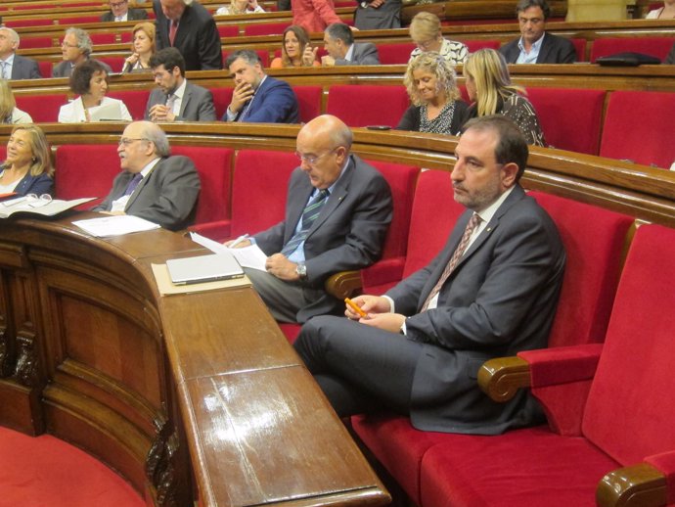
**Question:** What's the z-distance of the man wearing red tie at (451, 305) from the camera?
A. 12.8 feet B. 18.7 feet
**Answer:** A. 12.8 feet

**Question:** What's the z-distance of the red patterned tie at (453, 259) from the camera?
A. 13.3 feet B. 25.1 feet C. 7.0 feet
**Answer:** A. 13.3 feet

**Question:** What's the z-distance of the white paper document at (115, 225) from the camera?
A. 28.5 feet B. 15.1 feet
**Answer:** B. 15.1 feet

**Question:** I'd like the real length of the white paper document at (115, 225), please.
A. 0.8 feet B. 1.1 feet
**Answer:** B. 1.1 feet

